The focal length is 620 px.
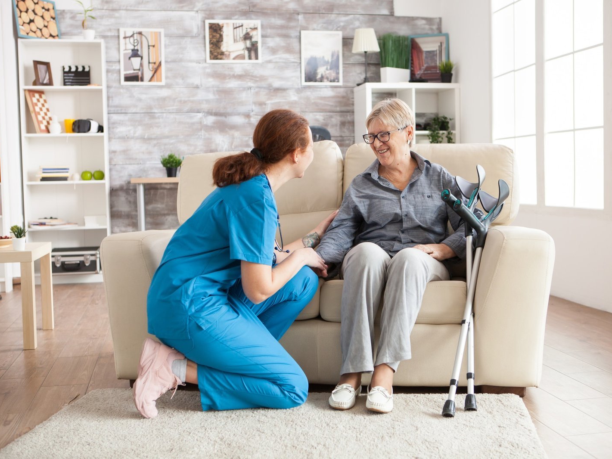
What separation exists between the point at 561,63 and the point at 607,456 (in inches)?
117

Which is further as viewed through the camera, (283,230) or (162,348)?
(283,230)

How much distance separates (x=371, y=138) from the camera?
244 centimetres

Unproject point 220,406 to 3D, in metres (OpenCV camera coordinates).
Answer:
(-0.28, 0.58, 2.04)

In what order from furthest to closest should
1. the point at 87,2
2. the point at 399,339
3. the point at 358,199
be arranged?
the point at 87,2 > the point at 358,199 > the point at 399,339

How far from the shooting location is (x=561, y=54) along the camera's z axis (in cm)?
395

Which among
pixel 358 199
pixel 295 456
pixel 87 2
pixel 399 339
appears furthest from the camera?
pixel 87 2

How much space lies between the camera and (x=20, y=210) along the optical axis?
4.98m

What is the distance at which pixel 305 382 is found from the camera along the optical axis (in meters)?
2.08

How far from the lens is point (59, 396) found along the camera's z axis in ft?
7.57

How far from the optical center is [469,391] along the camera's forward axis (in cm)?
200

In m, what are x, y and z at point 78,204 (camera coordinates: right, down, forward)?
(-1.94, -0.22, 5.35)

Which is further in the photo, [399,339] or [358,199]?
[358,199]

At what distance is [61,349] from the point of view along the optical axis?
3.02 m

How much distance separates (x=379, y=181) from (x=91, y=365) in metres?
1.47

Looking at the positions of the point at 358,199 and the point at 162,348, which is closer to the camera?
the point at 162,348

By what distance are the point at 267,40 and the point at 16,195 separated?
2.44 m

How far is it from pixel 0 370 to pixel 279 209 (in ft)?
4.52

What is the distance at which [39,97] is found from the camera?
512 centimetres

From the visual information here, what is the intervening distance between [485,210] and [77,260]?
376 centimetres

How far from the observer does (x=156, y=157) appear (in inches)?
212

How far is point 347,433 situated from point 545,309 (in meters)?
0.85

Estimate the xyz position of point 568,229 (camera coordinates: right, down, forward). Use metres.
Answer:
(1.67, 0.00, 3.89)
